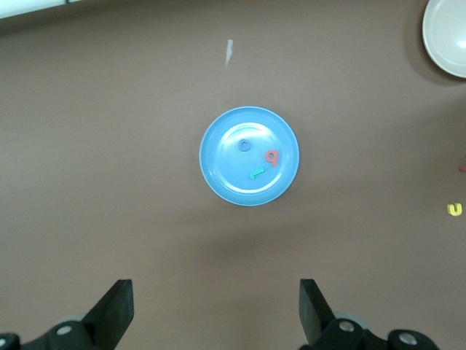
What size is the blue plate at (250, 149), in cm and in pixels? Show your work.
True size ≈ 19.9 cm
Edges: (249, 106), (249, 205)
Size in pixels = 205 - 106 = 99 px
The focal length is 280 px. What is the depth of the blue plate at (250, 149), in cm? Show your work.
Distance = focal length × true size / size in pixels = 280 × 19.9 / 99 = 56.3 cm
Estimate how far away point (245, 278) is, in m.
0.619
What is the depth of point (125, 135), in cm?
59.3
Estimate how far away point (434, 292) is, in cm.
60.5
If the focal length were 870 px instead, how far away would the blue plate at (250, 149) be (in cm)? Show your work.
Distance = focal length × true size / size in pixels = 870 × 19.9 / 99 = 174.9 cm
